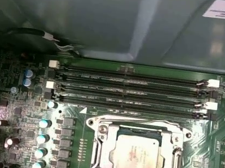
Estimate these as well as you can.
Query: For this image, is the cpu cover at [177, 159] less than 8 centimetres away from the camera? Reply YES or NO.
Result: NO
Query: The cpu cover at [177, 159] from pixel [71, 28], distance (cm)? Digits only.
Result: 14.9
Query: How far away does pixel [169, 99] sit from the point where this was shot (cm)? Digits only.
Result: 21.0
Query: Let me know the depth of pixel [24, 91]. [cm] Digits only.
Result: 21.4
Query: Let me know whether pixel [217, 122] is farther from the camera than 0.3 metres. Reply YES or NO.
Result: NO
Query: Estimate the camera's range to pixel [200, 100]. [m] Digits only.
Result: 0.207
